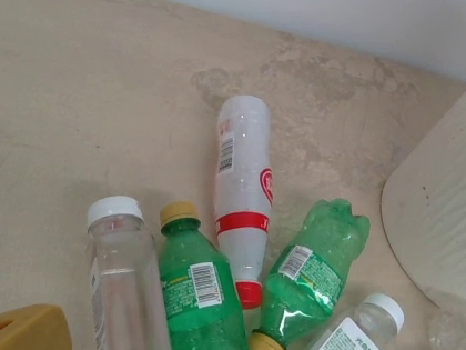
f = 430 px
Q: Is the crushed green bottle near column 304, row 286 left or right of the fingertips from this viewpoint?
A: right
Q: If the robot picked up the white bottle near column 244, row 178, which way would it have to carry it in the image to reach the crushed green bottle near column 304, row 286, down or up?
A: down
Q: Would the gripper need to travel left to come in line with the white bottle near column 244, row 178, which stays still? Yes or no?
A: yes
